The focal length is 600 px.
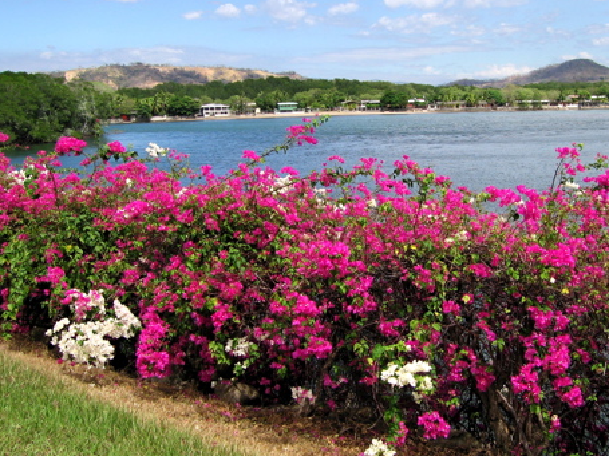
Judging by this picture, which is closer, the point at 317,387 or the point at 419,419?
the point at 419,419

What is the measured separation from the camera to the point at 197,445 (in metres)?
4.87

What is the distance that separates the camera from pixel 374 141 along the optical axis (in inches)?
2380

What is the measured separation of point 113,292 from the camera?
23.9 feet

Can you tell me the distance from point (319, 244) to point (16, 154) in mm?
67721

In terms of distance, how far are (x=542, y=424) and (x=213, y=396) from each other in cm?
383

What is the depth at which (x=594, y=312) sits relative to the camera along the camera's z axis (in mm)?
5214

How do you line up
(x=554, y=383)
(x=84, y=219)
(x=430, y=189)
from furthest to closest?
(x=84, y=219) → (x=430, y=189) → (x=554, y=383)

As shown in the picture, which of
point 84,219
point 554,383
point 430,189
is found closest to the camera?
point 554,383

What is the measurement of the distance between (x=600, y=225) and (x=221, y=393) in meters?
4.76

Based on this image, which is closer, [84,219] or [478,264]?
[478,264]

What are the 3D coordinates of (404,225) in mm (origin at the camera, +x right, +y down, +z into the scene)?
(1003, -27, 5963)

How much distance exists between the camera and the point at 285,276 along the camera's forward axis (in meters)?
6.06

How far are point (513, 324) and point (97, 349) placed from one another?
14.5 ft

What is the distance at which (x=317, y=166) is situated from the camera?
109 ft

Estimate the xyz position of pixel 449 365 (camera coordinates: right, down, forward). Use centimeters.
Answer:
(134, 127, 553)

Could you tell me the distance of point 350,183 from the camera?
7789 mm

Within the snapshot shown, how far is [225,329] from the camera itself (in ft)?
22.0

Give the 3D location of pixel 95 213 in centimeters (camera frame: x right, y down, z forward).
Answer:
(-270, -20, 802)

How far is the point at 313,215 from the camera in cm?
697

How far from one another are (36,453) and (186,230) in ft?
9.80

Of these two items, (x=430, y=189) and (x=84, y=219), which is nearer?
(x=430, y=189)

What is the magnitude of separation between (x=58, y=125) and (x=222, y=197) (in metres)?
80.5
